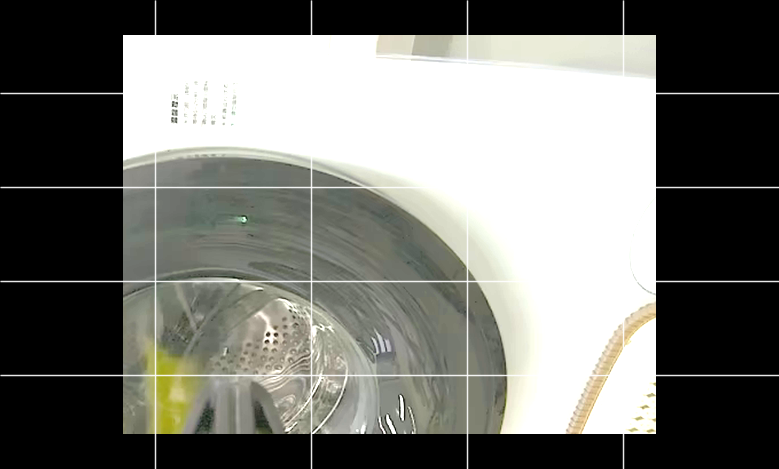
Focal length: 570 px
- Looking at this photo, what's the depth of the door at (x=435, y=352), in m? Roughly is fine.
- 0.44 m
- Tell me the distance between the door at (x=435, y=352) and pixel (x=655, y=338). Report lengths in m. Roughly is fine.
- 0.17 m
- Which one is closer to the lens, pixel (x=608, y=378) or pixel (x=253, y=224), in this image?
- pixel (x=253, y=224)
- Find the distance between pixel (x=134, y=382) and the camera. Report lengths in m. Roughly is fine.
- 0.45 m
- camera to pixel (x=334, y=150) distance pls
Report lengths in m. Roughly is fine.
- 0.41 m
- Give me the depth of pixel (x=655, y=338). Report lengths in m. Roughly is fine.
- 0.49 m
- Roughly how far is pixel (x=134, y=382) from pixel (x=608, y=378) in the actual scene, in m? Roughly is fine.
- 0.40 m
